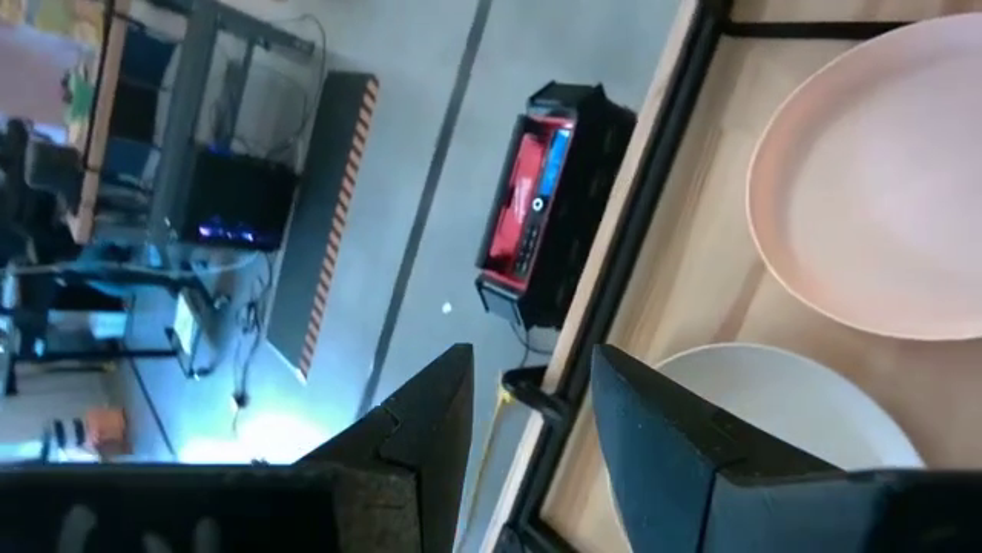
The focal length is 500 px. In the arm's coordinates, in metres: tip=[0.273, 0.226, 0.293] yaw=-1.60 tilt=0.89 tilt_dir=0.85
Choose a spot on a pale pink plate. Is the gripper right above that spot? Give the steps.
Pale pink plate: at (864, 191)
Spot straight below the gripper: (817, 366)
Error right in the picture ≈ 0.033 m
Error up in the picture ≈ 0.111 m
Picture right, in the arm's axes = (cos(yaw), sin(yaw)) = (cos(-1.60), sin(-1.60)) = (-0.029, -1.000)
Picture up, in the arm's axes = (-sin(yaw), cos(yaw)) = (1.000, -0.029)
Move = error right × picture right + error up × picture up = 0.033 × (-0.029, -1.000) + 0.111 × (1.000, -0.029) = (0.110, -0.036) m
Target = tip + move = (0.273, 0.226) + (0.110, -0.036) = (0.383, 0.190) m
Length of the move = √(0.110² + (-0.036)²) = 0.116 m
Lined up (within 0.02 m)? 0.116 ≥ 0.02, so no
